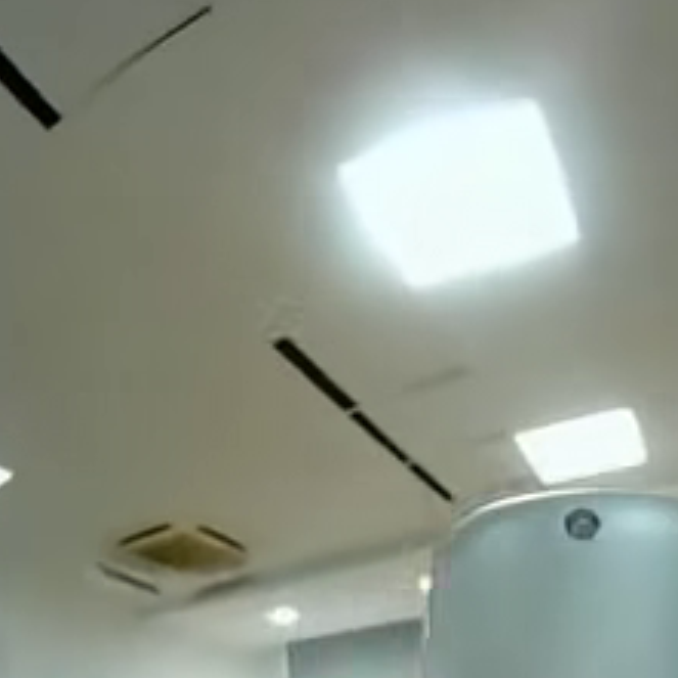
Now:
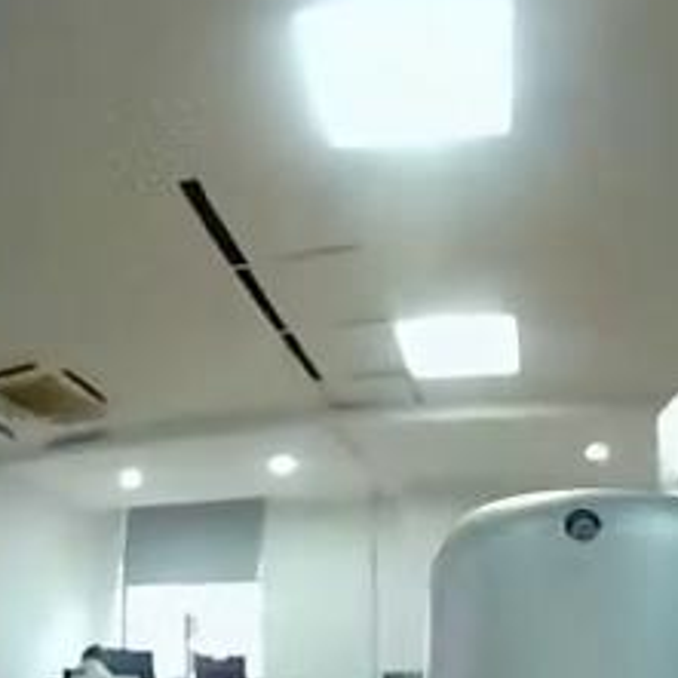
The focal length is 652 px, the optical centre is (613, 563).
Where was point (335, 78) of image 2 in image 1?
[394, 221]
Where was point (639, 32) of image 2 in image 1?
[669, 111]
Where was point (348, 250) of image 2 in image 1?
[453, 376]
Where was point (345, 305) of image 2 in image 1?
[463, 427]
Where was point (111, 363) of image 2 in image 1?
[242, 513]
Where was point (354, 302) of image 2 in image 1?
[471, 423]
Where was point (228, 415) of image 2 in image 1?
[370, 546]
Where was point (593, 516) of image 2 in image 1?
moved
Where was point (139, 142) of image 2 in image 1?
[221, 312]
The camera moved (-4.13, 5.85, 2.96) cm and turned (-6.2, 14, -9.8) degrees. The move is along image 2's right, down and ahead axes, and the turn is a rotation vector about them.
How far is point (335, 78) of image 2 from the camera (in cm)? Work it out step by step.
Match in image 1: (394, 221)
Lens distortion: too large to triangulate
Depth ≈ 131.8 cm
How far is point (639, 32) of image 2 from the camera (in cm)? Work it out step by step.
Match in image 1: (669, 111)
Lens distortion: too large to triangulate
Depth ≈ 139.8 cm
